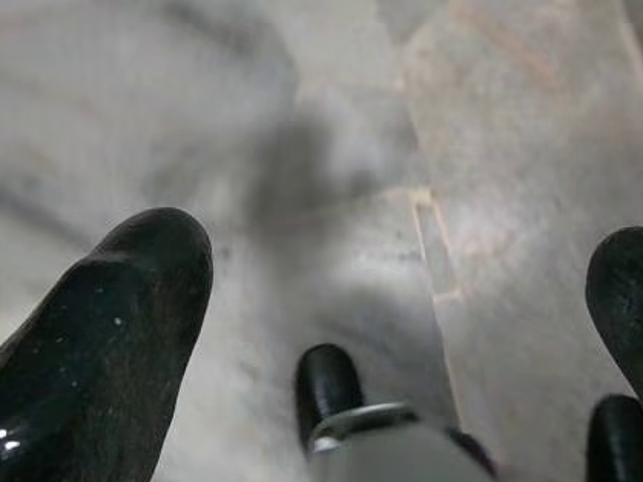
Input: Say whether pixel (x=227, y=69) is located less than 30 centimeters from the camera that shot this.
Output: No
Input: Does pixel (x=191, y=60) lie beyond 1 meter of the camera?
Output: No
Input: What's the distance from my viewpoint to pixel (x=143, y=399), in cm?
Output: About 7.7 centimeters
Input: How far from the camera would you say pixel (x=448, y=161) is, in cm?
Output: About 69.3 centimeters
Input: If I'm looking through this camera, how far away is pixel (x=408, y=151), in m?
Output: About 0.692 meters
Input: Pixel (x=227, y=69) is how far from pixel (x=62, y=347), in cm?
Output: About 66.7 centimeters
